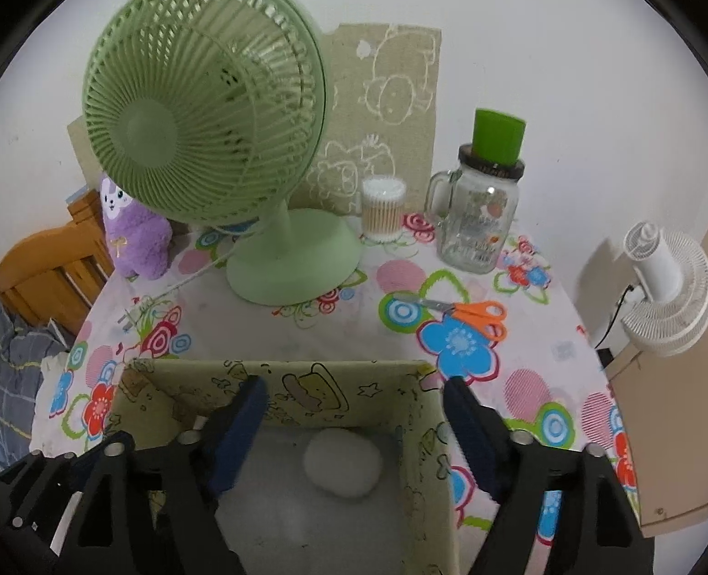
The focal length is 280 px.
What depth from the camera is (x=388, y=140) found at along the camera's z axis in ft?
1.122

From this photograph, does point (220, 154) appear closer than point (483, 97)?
Yes

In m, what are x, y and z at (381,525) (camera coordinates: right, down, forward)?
(0.019, 0.163, 0.141)

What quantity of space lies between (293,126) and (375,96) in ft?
0.738

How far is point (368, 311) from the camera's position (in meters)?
0.285

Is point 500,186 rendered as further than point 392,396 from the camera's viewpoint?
Yes

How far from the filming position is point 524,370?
226mm

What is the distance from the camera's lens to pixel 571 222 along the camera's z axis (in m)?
0.429

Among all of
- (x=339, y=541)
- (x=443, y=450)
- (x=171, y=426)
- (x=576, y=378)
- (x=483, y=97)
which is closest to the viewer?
(x=443, y=450)

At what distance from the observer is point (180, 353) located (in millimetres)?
255

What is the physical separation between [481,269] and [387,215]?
131mm

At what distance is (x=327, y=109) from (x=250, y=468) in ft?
0.831

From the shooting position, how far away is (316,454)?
165 mm

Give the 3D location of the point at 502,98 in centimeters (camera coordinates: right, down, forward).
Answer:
(20.4, -26.7, 28.6)

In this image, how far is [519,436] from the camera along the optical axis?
68 millimetres

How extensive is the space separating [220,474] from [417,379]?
0.104 metres

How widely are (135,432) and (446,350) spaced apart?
0.264 metres

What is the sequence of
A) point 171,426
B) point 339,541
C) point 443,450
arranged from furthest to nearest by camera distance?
1. point 171,426
2. point 339,541
3. point 443,450

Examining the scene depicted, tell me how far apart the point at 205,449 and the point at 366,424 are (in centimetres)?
13.4

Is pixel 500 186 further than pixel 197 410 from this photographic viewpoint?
Yes

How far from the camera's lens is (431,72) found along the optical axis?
271 mm

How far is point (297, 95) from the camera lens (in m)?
0.128

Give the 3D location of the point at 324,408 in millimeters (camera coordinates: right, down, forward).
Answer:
(-18, 73, 158)
